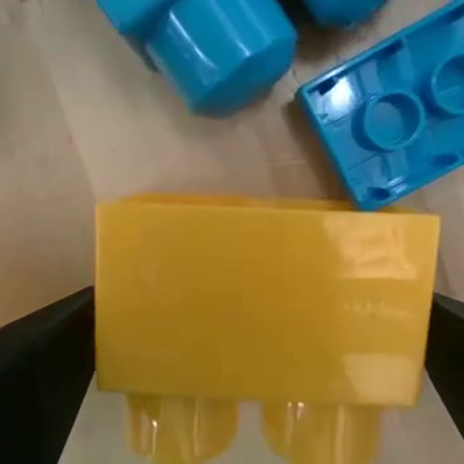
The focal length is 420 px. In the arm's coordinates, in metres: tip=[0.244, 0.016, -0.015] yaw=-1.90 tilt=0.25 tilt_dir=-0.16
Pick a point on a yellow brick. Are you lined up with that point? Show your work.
Yellow brick: at (267, 309)
Spot straight below the gripper: (261, 305)
Offset right in the picture: about -0.001 m
Offset up in the picture: about 0.008 m
Picture right, in the arm's axes = (cos(yaw), sin(yaw)) = (cos(-1.90), sin(-1.90)) = (-0.323, -0.946)
Picture up, in the arm's axes = (-sin(yaw), cos(yaw)) = (0.946, -0.323)
Move = offset right * picture right + offset up * picture up = -0.001 * (-0.323, -0.946) + 0.008 * (0.946, -0.323) = (0.008, -0.002) m
Goal = tip + move = (0.244, 0.016) + (0.008, -0.002) = (0.252, 0.014) m
Distance to move = sqrt(0.008^2 + (-0.002)^2) = 0.008 m
Lined up (within 0.02 m)? 0.008 < 0.02, so yes
